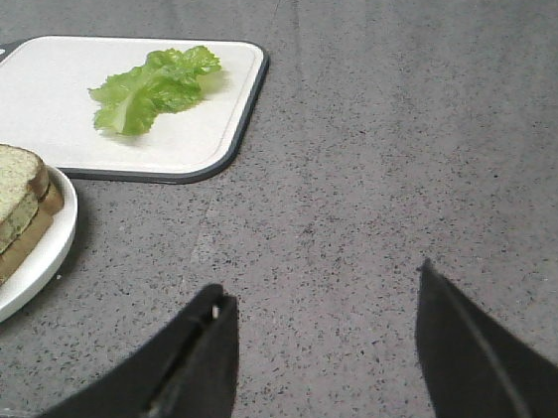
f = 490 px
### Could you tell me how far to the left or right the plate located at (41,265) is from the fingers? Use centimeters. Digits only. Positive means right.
-20.0

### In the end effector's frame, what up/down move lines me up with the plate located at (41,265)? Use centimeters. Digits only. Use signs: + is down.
10.9

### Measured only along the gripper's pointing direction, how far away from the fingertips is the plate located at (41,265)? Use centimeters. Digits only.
21.0

